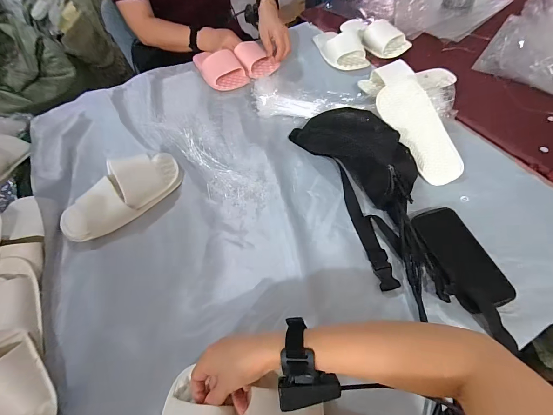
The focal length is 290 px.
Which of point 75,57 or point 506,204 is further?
point 75,57

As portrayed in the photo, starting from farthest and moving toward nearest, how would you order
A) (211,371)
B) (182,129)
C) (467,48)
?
(467,48)
(182,129)
(211,371)

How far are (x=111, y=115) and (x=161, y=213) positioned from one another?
1.118 feet

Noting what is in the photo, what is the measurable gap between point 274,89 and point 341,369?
0.548 metres

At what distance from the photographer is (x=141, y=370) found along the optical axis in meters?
0.407

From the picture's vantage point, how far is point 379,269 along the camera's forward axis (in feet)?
1.479

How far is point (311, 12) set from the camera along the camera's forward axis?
3.218 ft

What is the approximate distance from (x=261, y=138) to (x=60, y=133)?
1.543ft

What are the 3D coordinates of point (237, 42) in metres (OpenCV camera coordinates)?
(-0.106, -0.446, 0.776)

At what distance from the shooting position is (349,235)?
19.45 inches

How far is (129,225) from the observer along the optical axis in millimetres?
537

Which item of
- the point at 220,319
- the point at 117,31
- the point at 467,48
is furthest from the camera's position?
the point at 117,31

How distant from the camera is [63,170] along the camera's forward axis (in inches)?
23.76

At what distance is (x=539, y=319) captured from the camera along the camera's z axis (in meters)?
0.402

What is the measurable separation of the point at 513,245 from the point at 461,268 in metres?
0.090

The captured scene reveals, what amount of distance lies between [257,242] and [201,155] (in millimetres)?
246

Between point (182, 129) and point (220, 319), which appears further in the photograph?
point (182, 129)

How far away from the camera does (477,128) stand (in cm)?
61.0

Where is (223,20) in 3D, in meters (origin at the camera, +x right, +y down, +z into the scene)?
(-0.176, -0.616, 0.948)

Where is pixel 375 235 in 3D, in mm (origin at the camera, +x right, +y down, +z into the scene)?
(168, 48, 487)

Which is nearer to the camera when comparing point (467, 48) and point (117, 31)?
point (467, 48)

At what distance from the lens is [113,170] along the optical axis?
0.513m

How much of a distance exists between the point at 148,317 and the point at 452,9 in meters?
1.180
